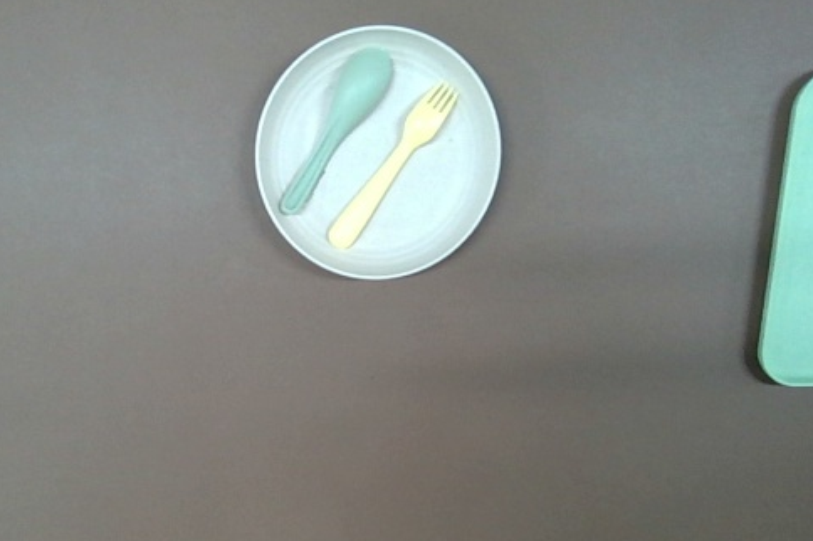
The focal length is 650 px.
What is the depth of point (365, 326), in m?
0.58
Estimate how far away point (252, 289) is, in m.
0.58
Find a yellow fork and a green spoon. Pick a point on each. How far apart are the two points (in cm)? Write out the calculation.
Yellow fork: pixel (437, 103), depth ≈ 52.8 cm
Green spoon: pixel (367, 71), depth ≈ 51.9 cm
Difference in the image plane ≈ 6.2 cm
Depth difference = 52.8 - 51.9 = 0.9 cm
Distance = √(difference in the image plane² + depth difference²) = √(6.2² + 0.9²) = 6.3 cm
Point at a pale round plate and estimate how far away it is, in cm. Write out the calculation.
Location: (437, 200)
Opposite edges: (377, 26), (377, 278)
Size in pixels = 278 - 26 = 252 px
Actual size ≈ 20.1 cm
Depth = focal length · actual size / size in pixels = 650 · 20.1 / 252 = 51.8 cm
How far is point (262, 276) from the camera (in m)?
0.58
